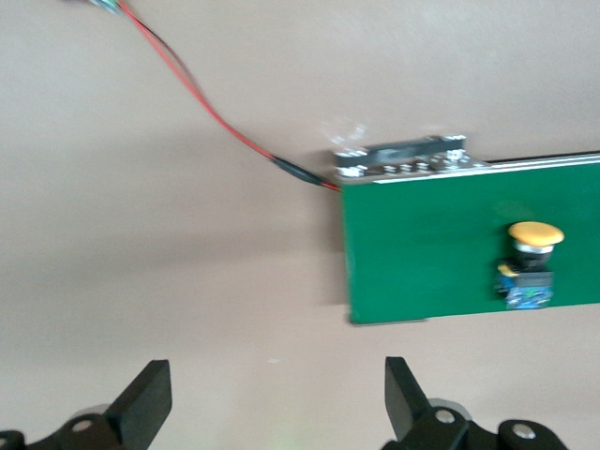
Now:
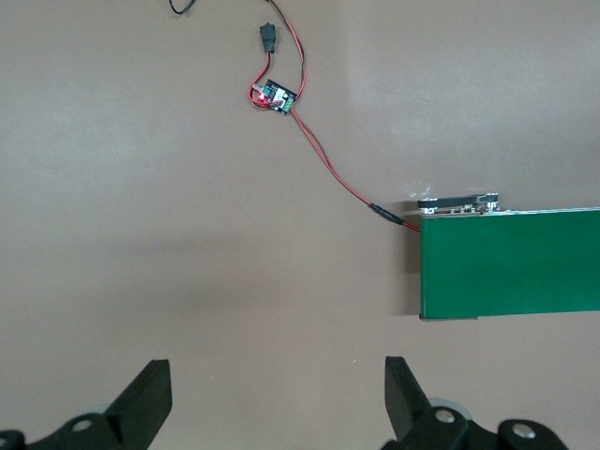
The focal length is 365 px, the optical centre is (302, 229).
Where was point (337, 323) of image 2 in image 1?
[244, 319]
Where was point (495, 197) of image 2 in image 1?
[460, 142]
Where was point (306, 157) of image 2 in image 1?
[162, 85]
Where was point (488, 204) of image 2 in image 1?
[449, 155]
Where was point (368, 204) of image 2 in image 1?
[267, 157]
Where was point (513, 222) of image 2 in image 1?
[481, 185]
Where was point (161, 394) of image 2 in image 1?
on the gripper
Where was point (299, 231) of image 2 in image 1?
[172, 201]
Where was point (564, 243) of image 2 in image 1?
[560, 213]
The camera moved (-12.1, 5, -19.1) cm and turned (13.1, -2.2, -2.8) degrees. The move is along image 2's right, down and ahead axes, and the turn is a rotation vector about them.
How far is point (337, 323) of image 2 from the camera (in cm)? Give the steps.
Same point in image 1: (244, 319)
Lens distortion: small
Corrected for the turn = (244, 319) rotated by (-13.1, 2.2, 2.8) degrees = (247, 411)
Disparity in x = 247 − 337 = -90 px
Pixels from centre = 247 − 302 = -55 px
Depth = (focal length × move right − pixels from centre × move ahead) / disparity = (365 × (-12.1) − (-55) × (-19.1)) / (-90) = (-4416.5 − 1050.5) / (-90) = -5467 / (-90) = 60.7 cm
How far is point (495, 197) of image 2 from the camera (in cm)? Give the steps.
Same point in image 1: (460, 142)
Lens distortion: small
Corrected for the turn = (460, 142) rotated by (-13.1, 2.2, 2.8) degrees = (475, 234)
Disparity in y = 234 − 197 = 37 px
Pixels from centre = 234 − 229 = 5 px
Depth = (focal length × move down − pixels from centre × move ahead) / disparity = (365 × 5 − 5 × (-19.1)) / 37 = (1825 − (-95.5)) / 37 = 1920.5 / 37 = 51.9 cm
